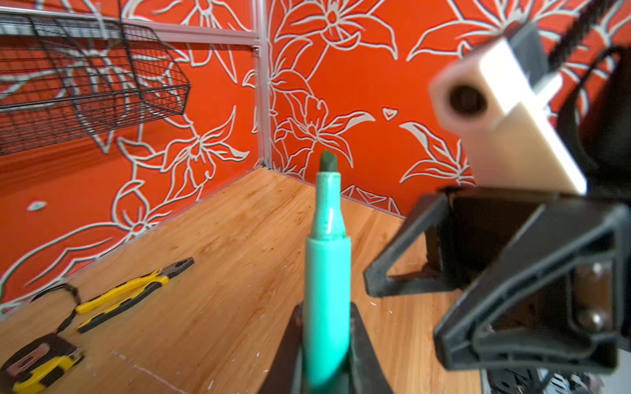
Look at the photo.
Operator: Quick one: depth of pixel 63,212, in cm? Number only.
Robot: 41.5
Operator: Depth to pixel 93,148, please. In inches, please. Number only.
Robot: 16.8
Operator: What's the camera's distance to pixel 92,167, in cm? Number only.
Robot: 43.4
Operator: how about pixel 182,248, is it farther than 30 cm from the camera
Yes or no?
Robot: yes
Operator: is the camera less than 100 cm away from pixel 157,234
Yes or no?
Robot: yes
